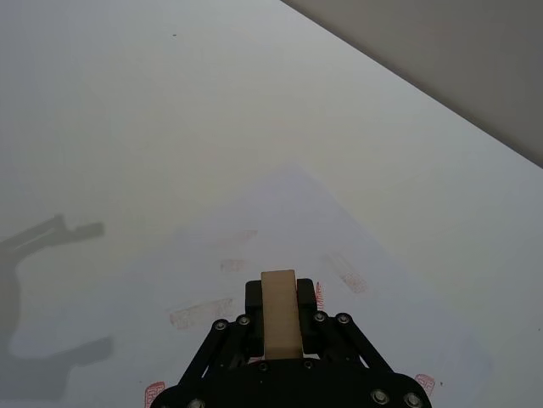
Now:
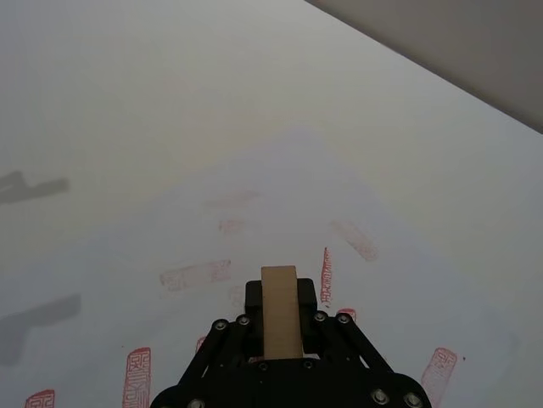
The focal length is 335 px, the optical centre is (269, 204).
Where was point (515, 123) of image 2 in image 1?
[531, 166]
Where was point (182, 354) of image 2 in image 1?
hidden
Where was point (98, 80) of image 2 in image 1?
[125, 118]
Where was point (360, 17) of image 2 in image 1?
[379, 48]
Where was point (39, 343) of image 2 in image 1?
[74, 379]
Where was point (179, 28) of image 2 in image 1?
[201, 61]
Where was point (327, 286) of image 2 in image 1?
hidden
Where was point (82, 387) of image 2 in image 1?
out of view
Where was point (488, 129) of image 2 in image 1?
[502, 173]
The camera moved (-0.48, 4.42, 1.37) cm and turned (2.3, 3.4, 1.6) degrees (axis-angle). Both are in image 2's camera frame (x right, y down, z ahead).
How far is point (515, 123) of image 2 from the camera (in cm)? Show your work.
Same point in image 1: (531, 166)
Lens distortion: small
Corrected for the turn = (531, 166) rotated by (-2.3, -3.4, -1.6) degrees = (498, 174)
Disparity in y = 174 - 123 = 51 px
Pixels from centre = 174 - 204 = -30 px
Depth = (focal length * move down - pixels from centre * move ahead) / disparity = (335 * 4.42 - (-30) * 1.37) / 51 = (1480.7 - (-41.1)) / 51 = 1521.8 / 51 = 29.8 cm
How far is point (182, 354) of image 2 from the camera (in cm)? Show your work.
Same point in image 1: hidden, so can't triangulate
Depth ≈ 18.1 cm
